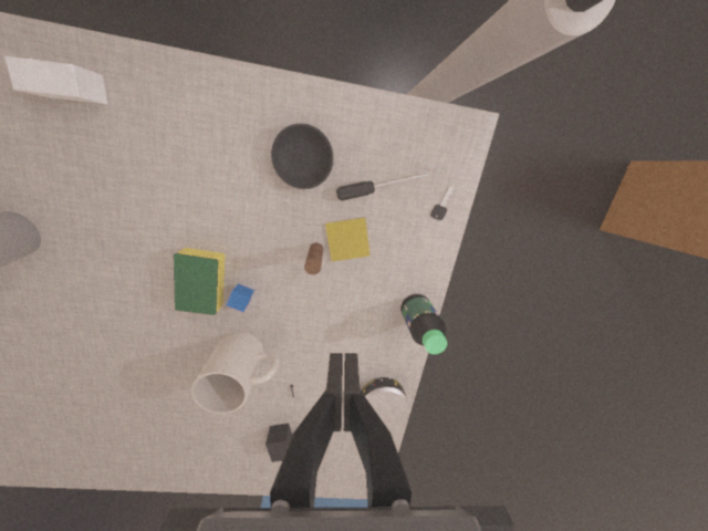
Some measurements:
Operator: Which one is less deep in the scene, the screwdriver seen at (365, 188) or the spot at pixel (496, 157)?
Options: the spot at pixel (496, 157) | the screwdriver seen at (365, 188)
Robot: the screwdriver seen at (365, 188)
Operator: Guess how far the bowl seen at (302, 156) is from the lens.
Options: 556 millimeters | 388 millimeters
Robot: 388 millimeters
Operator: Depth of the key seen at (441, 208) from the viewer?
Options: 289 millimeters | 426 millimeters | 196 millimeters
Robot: 426 millimeters
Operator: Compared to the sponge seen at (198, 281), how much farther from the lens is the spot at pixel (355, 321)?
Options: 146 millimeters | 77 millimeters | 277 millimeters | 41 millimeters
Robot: 77 millimeters
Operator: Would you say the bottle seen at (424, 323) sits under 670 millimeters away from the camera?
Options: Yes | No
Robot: Yes
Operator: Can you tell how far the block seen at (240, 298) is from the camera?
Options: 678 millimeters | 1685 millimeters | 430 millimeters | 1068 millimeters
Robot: 430 millimeters
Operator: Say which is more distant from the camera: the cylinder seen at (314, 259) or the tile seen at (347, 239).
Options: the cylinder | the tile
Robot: the tile
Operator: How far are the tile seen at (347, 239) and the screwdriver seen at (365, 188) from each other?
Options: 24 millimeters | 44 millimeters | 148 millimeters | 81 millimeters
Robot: 81 millimeters
